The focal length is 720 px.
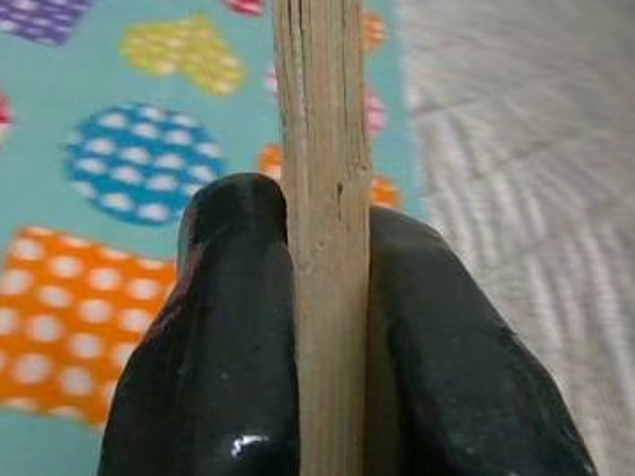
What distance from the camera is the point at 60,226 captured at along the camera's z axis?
1.644 feet

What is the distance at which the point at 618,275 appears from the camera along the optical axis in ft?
2.351

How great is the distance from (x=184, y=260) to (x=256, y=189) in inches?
0.53

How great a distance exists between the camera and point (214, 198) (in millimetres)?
86

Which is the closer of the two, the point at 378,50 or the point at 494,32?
the point at 378,50

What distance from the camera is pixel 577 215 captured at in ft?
2.491

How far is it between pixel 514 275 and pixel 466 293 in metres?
0.605

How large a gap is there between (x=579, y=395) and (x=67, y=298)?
0.396 m

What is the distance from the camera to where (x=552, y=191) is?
30.44 inches

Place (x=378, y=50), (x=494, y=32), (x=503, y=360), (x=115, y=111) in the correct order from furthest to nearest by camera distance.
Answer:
(x=494, y=32), (x=378, y=50), (x=115, y=111), (x=503, y=360)

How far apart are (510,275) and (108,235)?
1.157ft

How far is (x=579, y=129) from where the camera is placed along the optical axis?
886 mm

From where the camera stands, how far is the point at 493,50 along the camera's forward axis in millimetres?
946

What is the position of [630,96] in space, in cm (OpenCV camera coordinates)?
(43.1, -19.8, 100.9)

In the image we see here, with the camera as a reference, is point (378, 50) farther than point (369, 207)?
Yes

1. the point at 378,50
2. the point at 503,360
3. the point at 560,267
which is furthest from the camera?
the point at 378,50

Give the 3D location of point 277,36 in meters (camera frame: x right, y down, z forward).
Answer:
(-0.005, -0.023, 0.082)

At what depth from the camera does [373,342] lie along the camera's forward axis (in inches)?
2.95

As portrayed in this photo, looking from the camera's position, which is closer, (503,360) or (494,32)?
(503,360)

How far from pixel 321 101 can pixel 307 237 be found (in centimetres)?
1.5

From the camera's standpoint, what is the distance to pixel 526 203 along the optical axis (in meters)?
0.739

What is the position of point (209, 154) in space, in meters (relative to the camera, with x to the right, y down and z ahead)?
(-0.092, -0.072, 0.608)

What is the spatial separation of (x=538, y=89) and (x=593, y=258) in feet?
0.947
